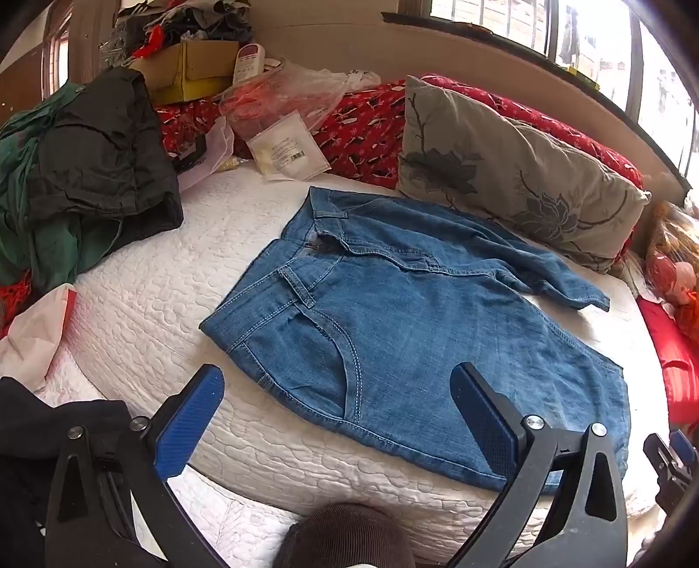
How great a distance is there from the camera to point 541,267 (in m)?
0.327

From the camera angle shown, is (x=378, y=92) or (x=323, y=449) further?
(x=378, y=92)

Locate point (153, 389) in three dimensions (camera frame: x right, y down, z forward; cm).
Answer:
(-20.3, 11.4, 23.0)

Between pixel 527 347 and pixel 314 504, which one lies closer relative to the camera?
pixel 314 504

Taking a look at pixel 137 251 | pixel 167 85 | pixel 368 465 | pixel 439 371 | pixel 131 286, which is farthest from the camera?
pixel 167 85

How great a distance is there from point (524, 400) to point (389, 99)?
0.634 m

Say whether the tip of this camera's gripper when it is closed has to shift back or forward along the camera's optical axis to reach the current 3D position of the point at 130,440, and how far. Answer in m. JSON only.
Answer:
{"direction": "back", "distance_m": 0.079}

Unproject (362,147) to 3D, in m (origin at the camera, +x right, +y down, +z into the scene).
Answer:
(0.062, -0.334, 0.587)

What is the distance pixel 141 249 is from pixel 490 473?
1.820 ft

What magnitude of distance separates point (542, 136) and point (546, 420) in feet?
1.669

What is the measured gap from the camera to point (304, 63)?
65.0cm

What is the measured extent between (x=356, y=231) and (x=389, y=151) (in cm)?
30.9

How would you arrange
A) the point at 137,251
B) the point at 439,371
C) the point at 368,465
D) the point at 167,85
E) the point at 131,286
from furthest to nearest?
the point at 167,85 → the point at 137,251 → the point at 131,286 → the point at 439,371 → the point at 368,465

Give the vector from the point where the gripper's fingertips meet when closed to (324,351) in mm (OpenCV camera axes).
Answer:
(-12, 26, 117)

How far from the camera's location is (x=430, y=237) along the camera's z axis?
39.2 cm

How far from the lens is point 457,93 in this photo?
0.377 meters

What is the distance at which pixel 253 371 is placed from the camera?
225 mm

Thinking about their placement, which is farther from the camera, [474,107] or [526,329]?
[474,107]

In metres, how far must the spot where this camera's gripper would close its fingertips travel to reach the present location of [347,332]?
0.129

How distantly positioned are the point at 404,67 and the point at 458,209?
1.721 feet

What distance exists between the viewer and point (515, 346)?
266mm

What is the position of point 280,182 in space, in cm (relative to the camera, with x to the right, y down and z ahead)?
(-12.5, -22.9, 55.5)

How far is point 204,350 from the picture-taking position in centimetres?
25.5

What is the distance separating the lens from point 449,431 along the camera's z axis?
20.3cm

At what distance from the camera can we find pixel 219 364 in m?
0.248

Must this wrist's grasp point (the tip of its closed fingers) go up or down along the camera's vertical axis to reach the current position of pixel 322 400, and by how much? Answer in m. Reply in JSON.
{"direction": "down", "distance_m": 0.066}

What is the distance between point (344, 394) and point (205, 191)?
508 mm
